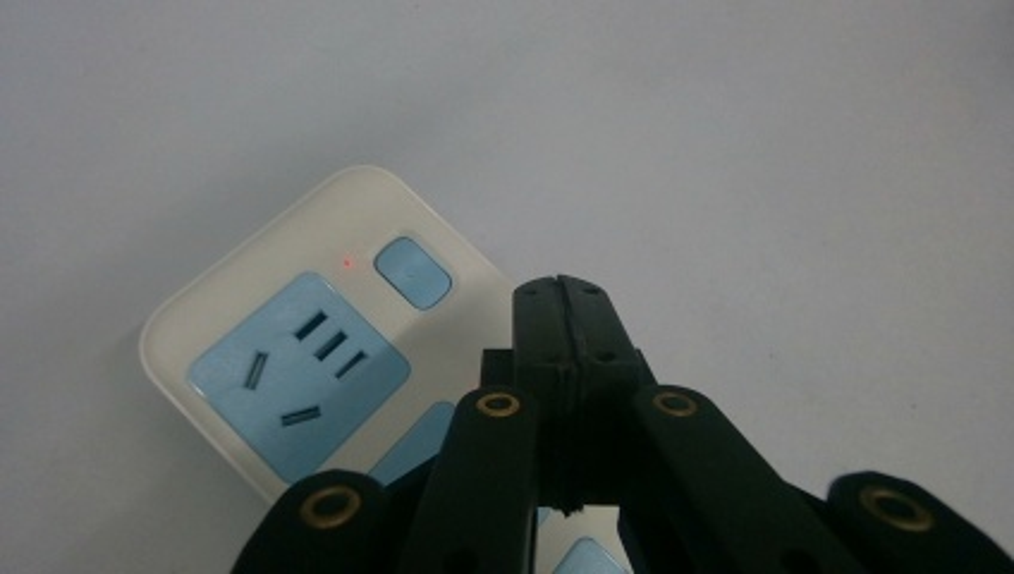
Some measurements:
1. If the small red light @ (347, 261) marks the destination, how far should the blue switch button @ (412, 273) travel left/right, up/down and forward/back as the camera sees it?
left by 1.5 cm / up by 0.3 cm / back by 0.2 cm
2. Is the blue switch button less than 2.3 cm wide?
yes
